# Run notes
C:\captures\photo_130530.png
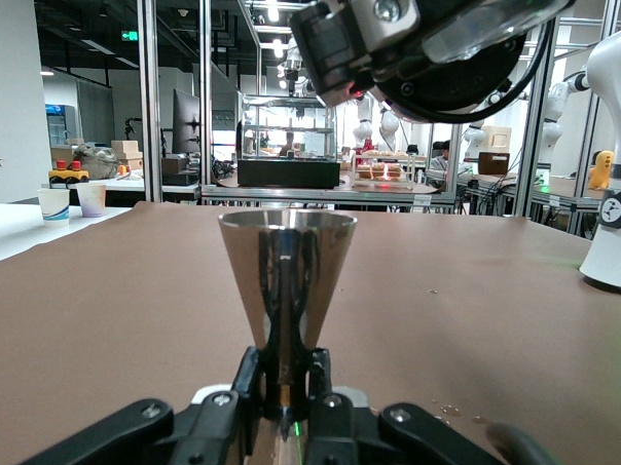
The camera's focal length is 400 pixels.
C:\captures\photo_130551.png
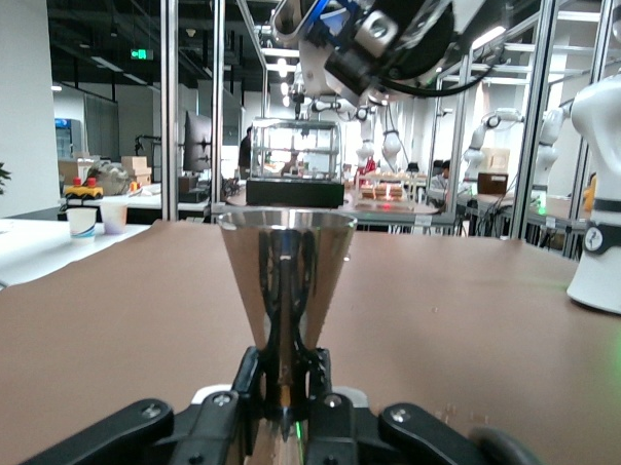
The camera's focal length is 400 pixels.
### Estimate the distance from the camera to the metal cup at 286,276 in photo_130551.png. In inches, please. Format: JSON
{"value_in": 4.6}

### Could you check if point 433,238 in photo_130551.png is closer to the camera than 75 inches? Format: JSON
{"value": true}

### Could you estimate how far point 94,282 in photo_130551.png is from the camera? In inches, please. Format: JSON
{"value_in": 26.9}

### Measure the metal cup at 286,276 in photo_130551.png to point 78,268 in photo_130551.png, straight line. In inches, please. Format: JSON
{"value_in": 30.7}

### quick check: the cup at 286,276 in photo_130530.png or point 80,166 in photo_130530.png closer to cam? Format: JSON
{"value": "cup at 286,276 in photo_130530.png"}

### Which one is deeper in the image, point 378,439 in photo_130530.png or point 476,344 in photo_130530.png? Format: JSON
{"value": "point 476,344 in photo_130530.png"}

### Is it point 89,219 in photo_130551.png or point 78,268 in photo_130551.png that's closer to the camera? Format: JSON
{"value": "point 78,268 in photo_130551.png"}

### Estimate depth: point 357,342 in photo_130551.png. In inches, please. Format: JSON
{"value_in": 19.9}

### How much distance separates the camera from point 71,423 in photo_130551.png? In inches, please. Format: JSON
{"value_in": 12.9}

